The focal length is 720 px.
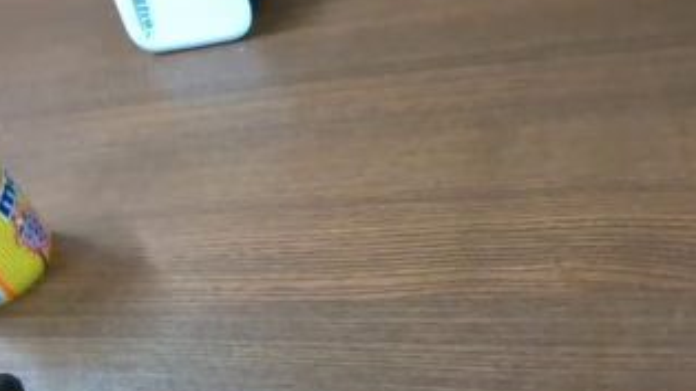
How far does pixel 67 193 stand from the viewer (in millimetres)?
391

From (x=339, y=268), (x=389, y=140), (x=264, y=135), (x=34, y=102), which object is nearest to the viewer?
(x=339, y=268)

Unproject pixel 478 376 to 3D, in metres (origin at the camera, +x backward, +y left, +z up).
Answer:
(-0.245, -0.044, -0.061)

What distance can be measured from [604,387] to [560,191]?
0.091m

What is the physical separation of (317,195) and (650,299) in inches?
5.99

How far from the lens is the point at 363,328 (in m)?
0.273

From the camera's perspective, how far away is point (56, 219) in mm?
375

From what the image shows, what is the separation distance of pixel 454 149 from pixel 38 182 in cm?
23.4

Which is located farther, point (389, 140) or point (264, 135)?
point (264, 135)

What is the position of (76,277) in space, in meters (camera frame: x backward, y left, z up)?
(-0.339, 0.125, -0.037)

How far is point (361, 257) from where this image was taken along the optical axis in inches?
11.79

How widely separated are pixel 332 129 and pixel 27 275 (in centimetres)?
15.8

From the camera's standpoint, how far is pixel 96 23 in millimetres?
548

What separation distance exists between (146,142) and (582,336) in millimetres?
263

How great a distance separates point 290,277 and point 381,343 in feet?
0.179

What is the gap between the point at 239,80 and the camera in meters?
0.429

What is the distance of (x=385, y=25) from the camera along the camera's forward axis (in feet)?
1.412

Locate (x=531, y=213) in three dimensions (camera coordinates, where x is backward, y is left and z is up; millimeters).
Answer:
(-291, -75, -7)

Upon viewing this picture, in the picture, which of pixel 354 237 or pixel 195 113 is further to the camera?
pixel 195 113

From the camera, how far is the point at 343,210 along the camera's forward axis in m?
0.323

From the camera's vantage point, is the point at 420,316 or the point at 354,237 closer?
the point at 420,316

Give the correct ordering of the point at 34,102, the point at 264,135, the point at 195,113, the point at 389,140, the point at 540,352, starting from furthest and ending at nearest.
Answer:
the point at 34,102 > the point at 195,113 > the point at 264,135 > the point at 389,140 > the point at 540,352

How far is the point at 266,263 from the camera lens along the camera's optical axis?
311mm
